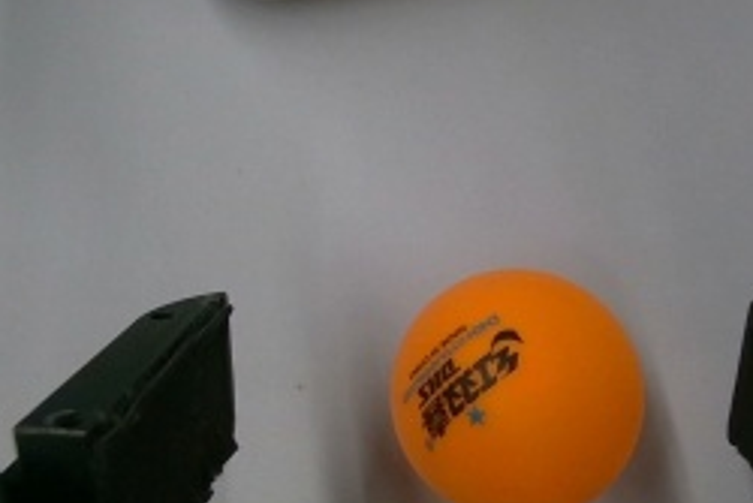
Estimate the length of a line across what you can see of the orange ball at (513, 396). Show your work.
Real size: about 3.3 cm
Opposite edges: (393, 396), (643, 396)
Apparent size = 643 - 393 = 250 px
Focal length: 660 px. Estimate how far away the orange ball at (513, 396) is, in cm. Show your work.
Depth = focal length * real size / apparent size = 660 * 3.3 / 250 = 8.7 cm
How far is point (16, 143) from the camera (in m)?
0.15
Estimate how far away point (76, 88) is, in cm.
15.9
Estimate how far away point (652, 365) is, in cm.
12.8
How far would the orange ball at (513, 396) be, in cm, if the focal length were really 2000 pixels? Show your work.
Depth = focal length * real size / apparent size = 2000 * 3.3 / 250 = 26.4 cm
